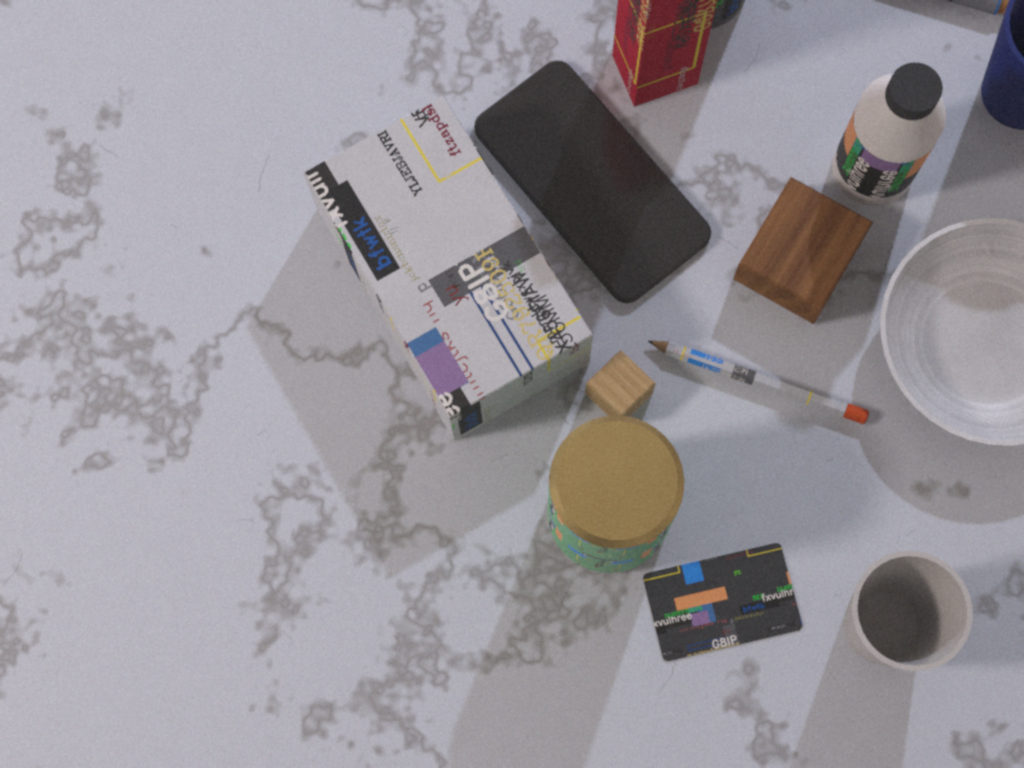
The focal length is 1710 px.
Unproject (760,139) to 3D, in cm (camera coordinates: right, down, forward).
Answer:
(15.9, -15.6, 109.6)

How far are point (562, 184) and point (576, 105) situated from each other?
0.054 meters

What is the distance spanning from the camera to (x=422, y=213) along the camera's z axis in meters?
1.017

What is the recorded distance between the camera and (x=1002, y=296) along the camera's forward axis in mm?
1065

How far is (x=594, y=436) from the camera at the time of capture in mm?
939

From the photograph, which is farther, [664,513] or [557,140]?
[557,140]

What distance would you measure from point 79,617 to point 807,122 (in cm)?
54.9

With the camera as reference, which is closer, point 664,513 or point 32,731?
point 664,513

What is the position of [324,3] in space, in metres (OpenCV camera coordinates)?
(-0.123, -0.249, 1.122)

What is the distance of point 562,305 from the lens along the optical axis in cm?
100.2

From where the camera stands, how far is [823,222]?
104.7 centimetres

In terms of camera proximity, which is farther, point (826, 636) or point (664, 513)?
point (826, 636)

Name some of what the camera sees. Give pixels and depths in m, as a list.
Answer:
- box (450, 267): 1.008 m
- phone (592, 181): 1.082 m

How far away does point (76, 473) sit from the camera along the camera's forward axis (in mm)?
1050

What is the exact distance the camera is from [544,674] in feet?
3.338

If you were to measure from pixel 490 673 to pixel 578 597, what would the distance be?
0.227 ft

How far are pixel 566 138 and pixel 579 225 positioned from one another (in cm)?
5.9

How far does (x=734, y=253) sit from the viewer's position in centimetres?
107.8
